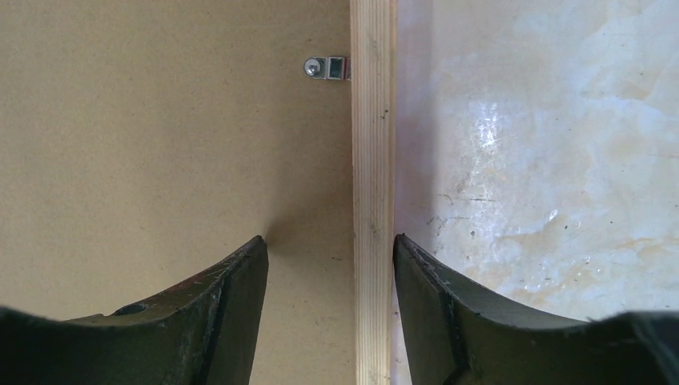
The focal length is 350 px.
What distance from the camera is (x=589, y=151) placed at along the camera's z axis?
132 millimetres

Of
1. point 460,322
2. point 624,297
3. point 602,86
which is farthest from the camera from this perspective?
point 624,297

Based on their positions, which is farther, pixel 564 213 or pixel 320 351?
pixel 320 351

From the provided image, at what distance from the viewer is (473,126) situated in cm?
13.6

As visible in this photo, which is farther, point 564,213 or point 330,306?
point 330,306

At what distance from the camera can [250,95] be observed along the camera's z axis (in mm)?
143

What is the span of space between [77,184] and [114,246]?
3.5 cm

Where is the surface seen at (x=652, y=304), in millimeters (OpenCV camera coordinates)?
(132, 46, 144)

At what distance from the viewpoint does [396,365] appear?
17.1 centimetres

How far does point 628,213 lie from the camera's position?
136 millimetres

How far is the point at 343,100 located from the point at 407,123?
0.028 m

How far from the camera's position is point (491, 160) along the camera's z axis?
0.454 ft

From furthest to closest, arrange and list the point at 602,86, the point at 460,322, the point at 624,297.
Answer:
1. the point at 624,297
2. the point at 602,86
3. the point at 460,322

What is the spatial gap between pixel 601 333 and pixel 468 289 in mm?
51

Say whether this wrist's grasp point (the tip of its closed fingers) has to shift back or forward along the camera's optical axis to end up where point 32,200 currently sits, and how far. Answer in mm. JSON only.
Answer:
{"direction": "forward", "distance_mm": 22}

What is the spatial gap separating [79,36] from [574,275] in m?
0.233

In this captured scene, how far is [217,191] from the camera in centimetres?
15.6

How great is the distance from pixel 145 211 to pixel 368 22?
0.429 feet

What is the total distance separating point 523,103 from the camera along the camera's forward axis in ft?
0.429

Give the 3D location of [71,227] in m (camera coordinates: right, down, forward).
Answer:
(-0.135, 0.016, 0.172)

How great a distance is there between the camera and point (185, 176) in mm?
156

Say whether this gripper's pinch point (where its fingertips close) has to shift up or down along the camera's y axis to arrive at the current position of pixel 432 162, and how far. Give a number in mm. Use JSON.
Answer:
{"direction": "up", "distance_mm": 34}

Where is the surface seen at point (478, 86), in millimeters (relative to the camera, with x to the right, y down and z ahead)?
(53, -41, 131)

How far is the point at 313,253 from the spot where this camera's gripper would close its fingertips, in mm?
14

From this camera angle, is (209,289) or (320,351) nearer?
(209,289)

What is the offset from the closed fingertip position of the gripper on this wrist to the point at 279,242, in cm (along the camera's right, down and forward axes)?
(-2.4, 0.1, 1.1)

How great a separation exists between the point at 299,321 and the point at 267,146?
8.6cm
